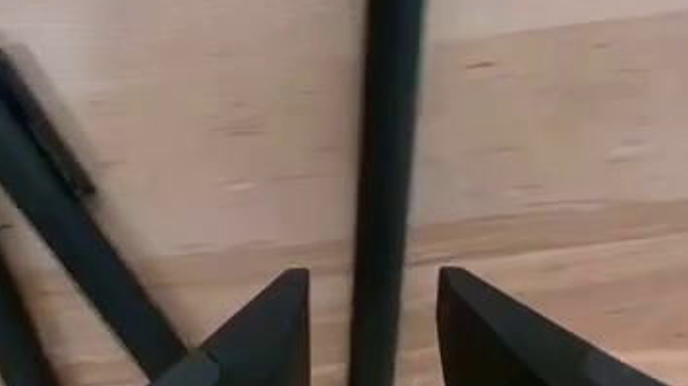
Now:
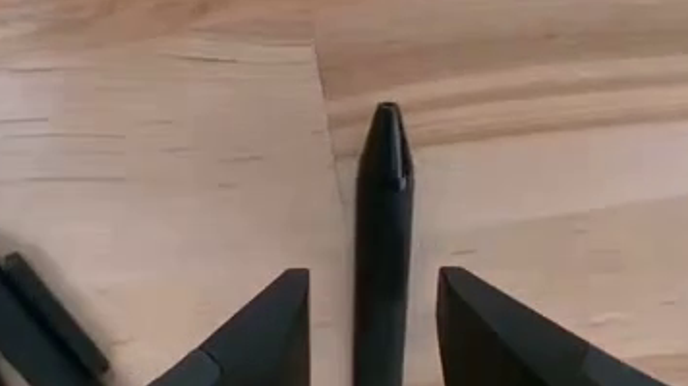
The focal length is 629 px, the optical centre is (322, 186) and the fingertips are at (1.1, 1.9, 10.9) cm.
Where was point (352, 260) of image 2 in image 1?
[359, 72]
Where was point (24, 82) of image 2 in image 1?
out of view
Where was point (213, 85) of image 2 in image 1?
out of view
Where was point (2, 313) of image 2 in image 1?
out of view
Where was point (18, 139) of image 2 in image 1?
out of view
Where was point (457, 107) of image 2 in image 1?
out of view
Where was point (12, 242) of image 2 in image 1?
out of view
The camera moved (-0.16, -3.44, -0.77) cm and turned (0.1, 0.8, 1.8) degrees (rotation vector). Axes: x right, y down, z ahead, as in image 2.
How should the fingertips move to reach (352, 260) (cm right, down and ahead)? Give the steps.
Same point in image 1: (359, 72)
Lens distortion: small
Corrected for the turn = (359, 72) rotated by (-0.1, -0.8, -1.8) degrees = (347, 72)
Parallax in y = 72 − 260 = -188 px
Pixels from centre = 72 − 186 = -114 px
Depth = (focal length × move down − pixels from centre × move ahead) / parallax = (629 × (-3.44) − (-114) × (-0.77)) / (-188) = (-2163.76 − 87.78) / (-188) = -2251.54 / (-188) = 12.0 cm
Right of the camera = (x − centre x) × depth / focal length = (352 − 322) × 12.0 / 629 = 0.6 cm
Down from the camera = (y − centre y) × depth / focal length = (260 − 186) × 12.0 / 629 = 1.4 cm
Offset = (right, down, depth) − fingertips = (0.6, 1.4, 12.0) − (1.1, 1.9, 10.9) = (-0.5, -0.5, 1.1) cm
Between the fingers? maybe
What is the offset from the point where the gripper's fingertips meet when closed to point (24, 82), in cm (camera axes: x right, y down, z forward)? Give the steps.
Same point in image 1: out of view, so can't triangulate
Depth ≈ 10.4 cm
Right of the camera = (x − centre x) × depth / focal length = (24 − 322) × 10.4 / 629 = -4.9 cm
Down from the camera = (y − centre y) × depth / focal length = (82 − 186) × 10.4 / 629 = -1.7 cm
Offset = (right, down, depth) − fingertips = (-4.9, -1.7, 10.4) − (1.1, 1.9, 10.9) = (-6.0, -3.6, -0.5) cm
Between the fingers? no
